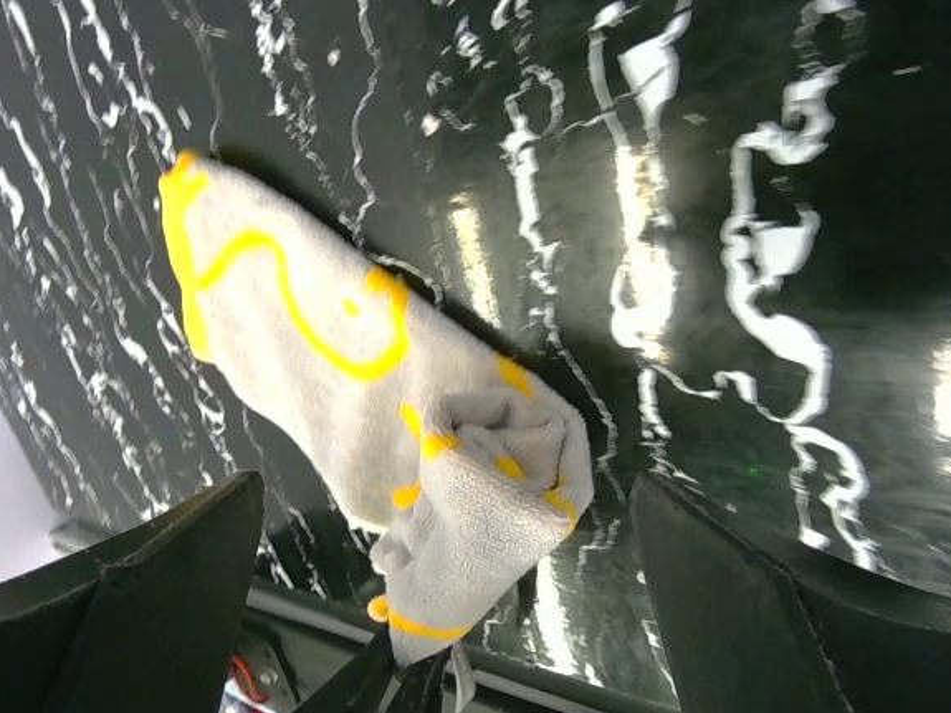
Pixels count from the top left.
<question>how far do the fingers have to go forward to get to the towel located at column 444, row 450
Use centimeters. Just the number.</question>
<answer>4.0</answer>
